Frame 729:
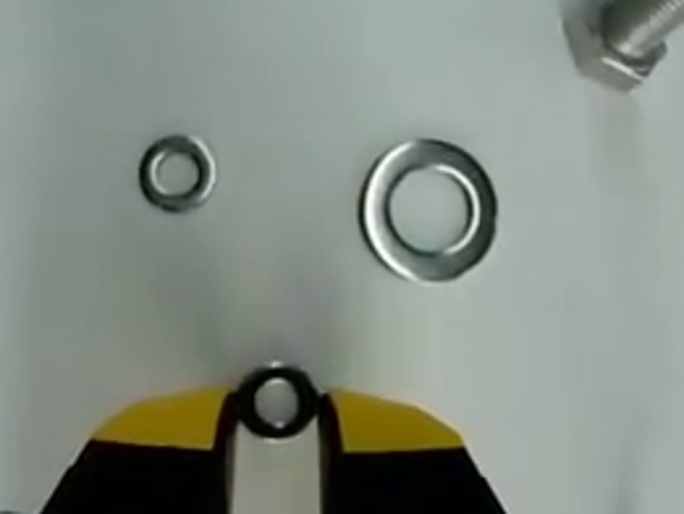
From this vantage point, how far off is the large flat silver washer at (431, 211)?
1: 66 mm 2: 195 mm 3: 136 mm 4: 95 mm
3: 136 mm
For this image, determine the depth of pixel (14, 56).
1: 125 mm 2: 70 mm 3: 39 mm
1: 125 mm
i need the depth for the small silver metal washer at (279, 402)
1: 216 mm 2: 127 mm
2: 127 mm
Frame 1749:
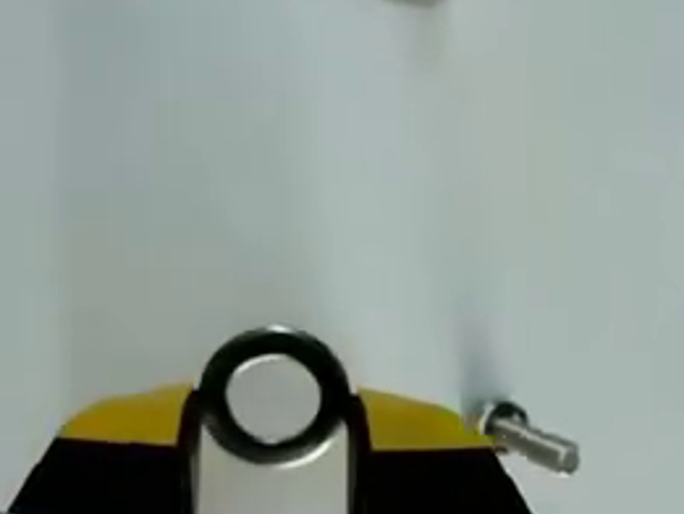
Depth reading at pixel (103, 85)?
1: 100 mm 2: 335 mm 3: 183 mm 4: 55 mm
3: 183 mm
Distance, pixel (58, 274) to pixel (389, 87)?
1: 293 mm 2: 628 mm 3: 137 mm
3: 137 mm
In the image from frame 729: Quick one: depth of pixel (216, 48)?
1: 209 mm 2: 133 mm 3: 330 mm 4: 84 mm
2: 133 mm
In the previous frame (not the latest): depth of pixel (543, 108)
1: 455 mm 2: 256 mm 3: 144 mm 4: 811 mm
3: 144 mm
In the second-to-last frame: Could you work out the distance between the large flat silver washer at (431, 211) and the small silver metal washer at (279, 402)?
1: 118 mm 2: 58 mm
2: 58 mm
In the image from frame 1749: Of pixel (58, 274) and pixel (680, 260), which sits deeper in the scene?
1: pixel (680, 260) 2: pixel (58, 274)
1: pixel (680, 260)
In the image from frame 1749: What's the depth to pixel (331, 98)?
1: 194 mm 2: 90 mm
1: 194 mm
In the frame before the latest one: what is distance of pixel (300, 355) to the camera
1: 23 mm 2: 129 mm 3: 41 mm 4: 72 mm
2: 129 mm
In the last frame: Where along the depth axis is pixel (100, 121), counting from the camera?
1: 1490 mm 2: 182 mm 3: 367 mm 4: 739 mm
2: 182 mm
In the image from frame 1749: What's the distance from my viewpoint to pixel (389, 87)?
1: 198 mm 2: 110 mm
1: 198 mm
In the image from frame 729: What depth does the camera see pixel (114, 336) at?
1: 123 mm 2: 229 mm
1: 123 mm
